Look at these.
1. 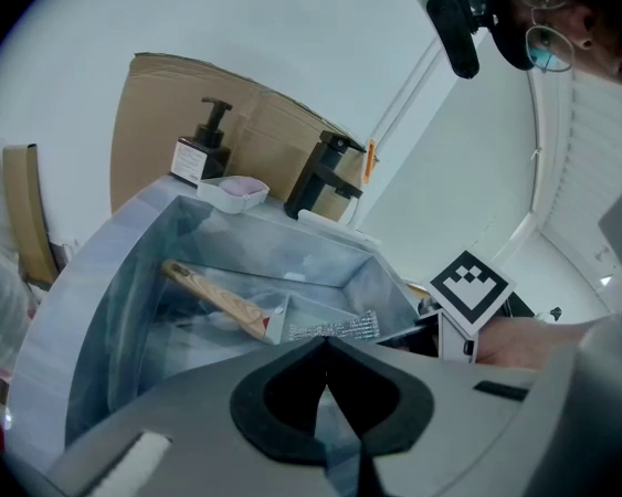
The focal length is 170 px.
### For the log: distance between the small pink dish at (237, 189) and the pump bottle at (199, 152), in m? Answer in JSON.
{"value_m": 0.082}

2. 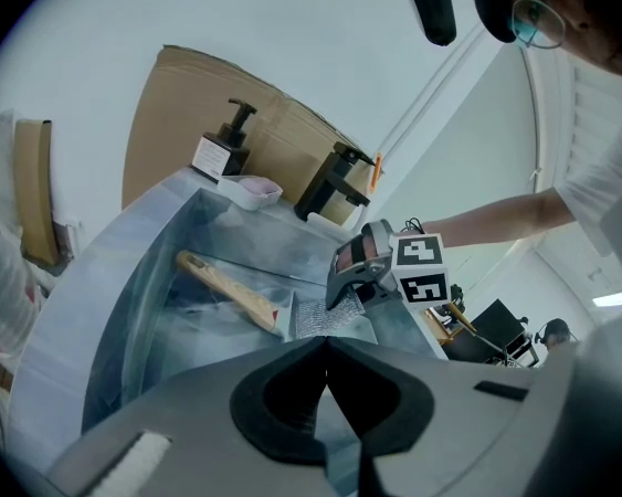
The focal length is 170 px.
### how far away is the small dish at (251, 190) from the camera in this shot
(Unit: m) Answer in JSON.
{"value_m": 0.253}

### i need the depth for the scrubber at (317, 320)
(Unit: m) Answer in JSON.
{"value_m": 0.271}

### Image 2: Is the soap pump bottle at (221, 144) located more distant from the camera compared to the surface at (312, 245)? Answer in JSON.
{"value": false}

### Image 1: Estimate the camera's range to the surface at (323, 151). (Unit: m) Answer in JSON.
{"value_m": 0.264}

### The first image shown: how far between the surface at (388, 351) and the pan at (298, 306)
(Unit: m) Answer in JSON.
{"value_m": 0.250}

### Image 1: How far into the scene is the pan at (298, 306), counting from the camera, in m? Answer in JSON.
{"value_m": 0.308}

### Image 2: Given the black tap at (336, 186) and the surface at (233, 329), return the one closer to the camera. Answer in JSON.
{"value": "surface at (233, 329)"}

